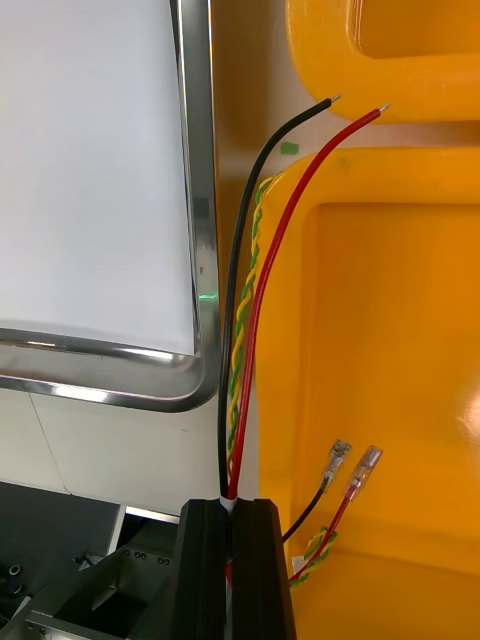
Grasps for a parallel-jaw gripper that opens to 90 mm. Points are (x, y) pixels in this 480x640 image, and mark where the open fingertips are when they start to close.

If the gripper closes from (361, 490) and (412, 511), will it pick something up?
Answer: No

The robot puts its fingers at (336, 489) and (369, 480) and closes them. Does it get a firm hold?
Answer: No

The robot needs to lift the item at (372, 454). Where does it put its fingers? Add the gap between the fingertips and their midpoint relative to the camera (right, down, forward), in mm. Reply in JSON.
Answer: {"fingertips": [[335, 479], [369, 491]], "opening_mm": 23, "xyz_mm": [78, 107, 253]}

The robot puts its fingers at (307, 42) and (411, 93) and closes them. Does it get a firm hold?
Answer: No

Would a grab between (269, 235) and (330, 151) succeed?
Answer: No

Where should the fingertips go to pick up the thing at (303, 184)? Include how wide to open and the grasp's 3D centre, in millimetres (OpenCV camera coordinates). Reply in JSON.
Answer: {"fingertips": [[232, 157], [365, 223]], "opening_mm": 43, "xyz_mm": [20, -38, 115]}

